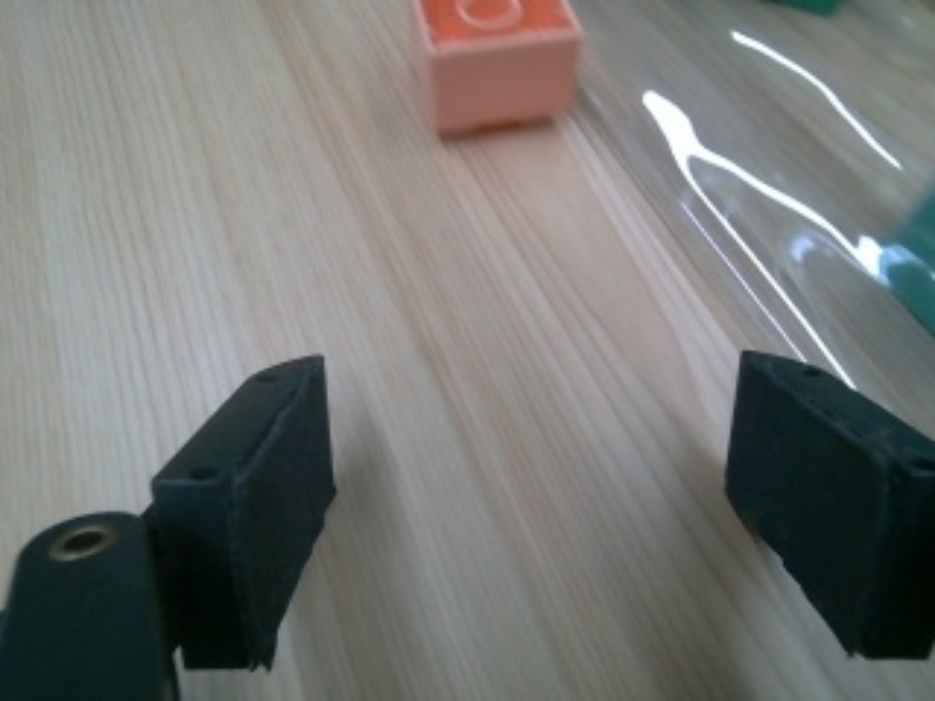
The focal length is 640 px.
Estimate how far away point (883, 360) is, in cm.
11.5
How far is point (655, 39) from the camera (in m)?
0.161
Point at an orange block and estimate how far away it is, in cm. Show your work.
Pixel: (498, 45)
Edge pixels: (422, 67), (577, 67)
Size in pixels = 577 - 422 = 155 px
True size ~ 3.2 cm
Depth = focal length * true size / size in pixels = 640 * 3.2 / 155 = 13.2 cm
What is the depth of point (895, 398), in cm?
11.2
